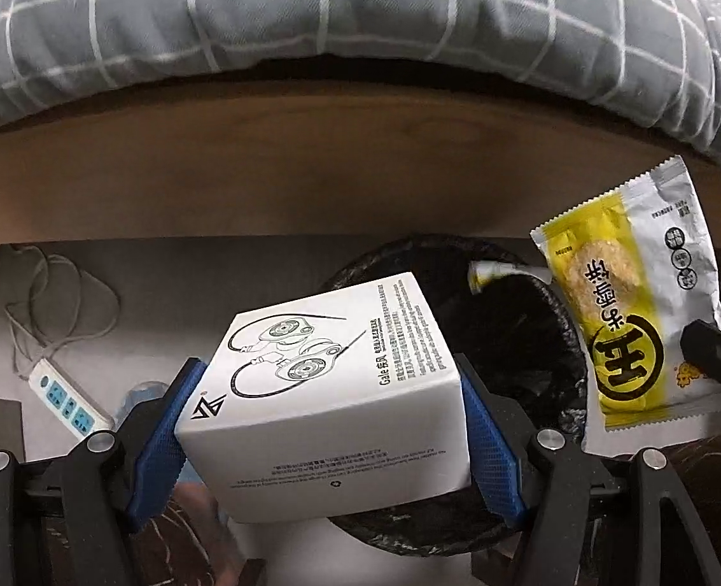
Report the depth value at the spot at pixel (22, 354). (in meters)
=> 0.475
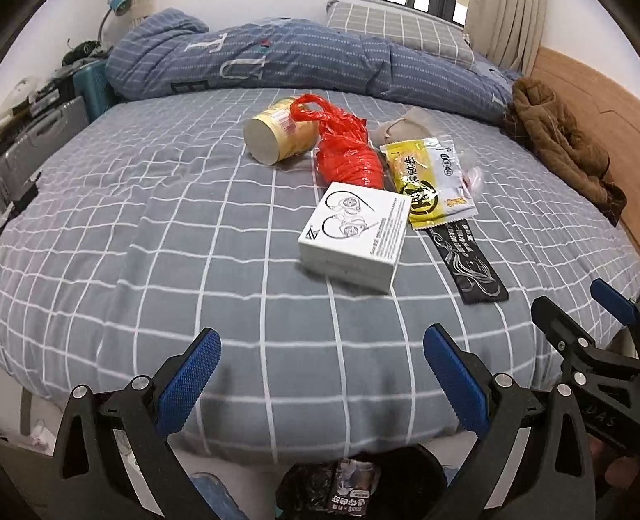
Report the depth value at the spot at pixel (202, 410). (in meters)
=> 0.127
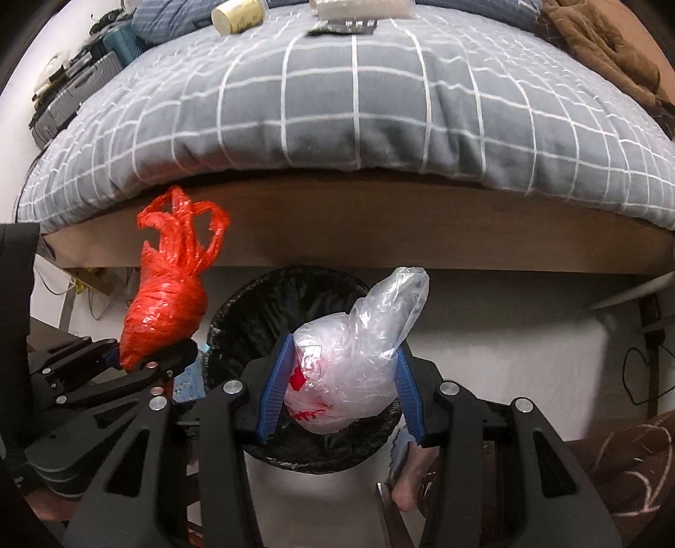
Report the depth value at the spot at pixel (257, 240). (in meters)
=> 0.309
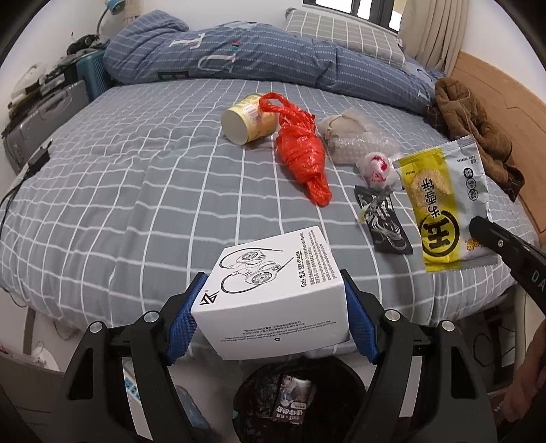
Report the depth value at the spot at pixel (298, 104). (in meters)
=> 0.533
